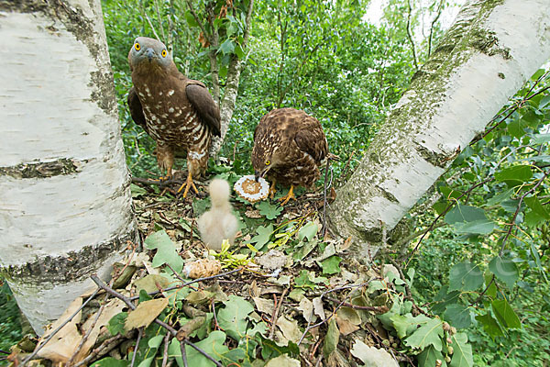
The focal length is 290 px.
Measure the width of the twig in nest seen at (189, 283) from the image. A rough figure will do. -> around 4 millimetres
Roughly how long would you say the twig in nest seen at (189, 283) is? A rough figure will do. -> around 176 millimetres
